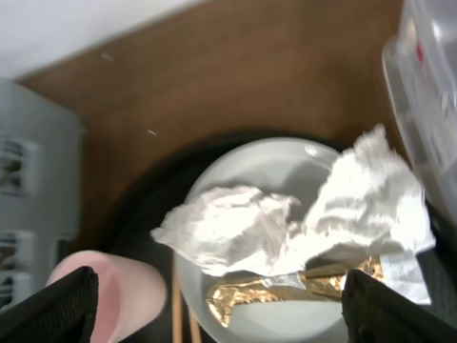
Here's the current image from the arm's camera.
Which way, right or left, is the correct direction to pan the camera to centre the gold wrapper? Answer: right
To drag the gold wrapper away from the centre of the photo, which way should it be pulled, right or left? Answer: right
